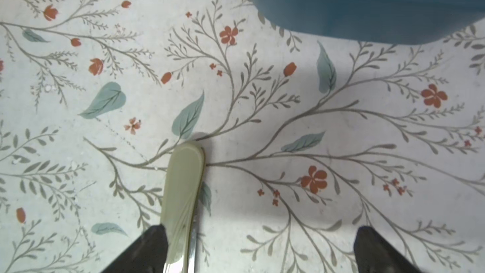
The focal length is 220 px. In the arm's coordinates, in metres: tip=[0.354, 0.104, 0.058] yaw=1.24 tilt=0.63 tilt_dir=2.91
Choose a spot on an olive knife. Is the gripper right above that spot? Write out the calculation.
Olive knife: at (182, 194)
Spot straight below the gripper: (267, 212)
Error right in the picture ≈ -0.055 m
Error up in the picture ≈ 0.009 m
Picture right, in the arm's axes = (cos(yaw), sin(yaw)) = (cos(1.24), sin(1.24)) = (0.325, 0.946)
Picture up, in the arm's axes = (-sin(yaw), cos(yaw)) = (-0.946, 0.325)
Move = error right × picture right + error up × picture up = -0.055 × (0.325, 0.946) + 0.009 × (-0.946, 0.325) = (-0.026, -0.049) m
Target = tip + move = (0.354, 0.104) + (-0.026, -0.049) = (0.328, 0.055) m
Length of the move = √((-0.026)² + (-0.049)²) = 0.055 m
Lined up (within 0.02 m)? 0.055 ≥ 0.02, so no
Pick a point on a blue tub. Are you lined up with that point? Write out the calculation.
Blue tub: at (341, 18)
Spot straight below the gripper: (267, 212)
Error right in the picture ≈ 0.041 m
Error up in the picture ≈ 0.101 m
Picture right, in the arm's axes = (cos(yaw), sin(yaw)) = (cos(1.24), sin(1.24)) = (0.325, 0.946)
Picture up, in the arm's axes = (-sin(yaw), cos(yaw)) = (-0.946, 0.325)
Move = error right × picture right + error up × picture up = 0.041 × (0.325, 0.946) + 0.101 × (-0.946, 0.325) = (-0.082, 0.072) m
Target = tip + move = (0.354, 0.104) + (-0.082, 0.072) = (0.272, 0.176) m
Length of the move = √((-0.082)² + 0.072²) = 0.109 m
Lined up (within 0.02 m)? 0.109 ≥ 0.02, so no
